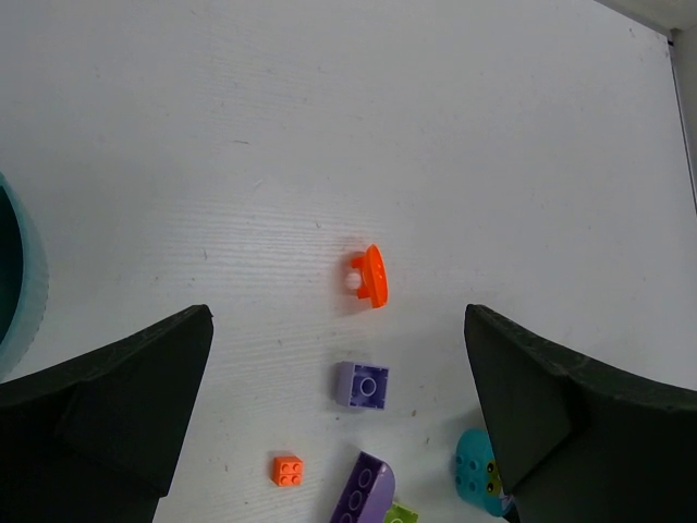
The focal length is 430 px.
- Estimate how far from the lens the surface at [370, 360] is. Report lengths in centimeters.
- around 34 cm
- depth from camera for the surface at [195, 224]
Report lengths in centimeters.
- around 29 cm
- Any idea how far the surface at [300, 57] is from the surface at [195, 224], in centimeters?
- around 16 cm
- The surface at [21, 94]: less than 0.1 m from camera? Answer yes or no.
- no
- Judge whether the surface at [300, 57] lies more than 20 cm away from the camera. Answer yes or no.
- yes
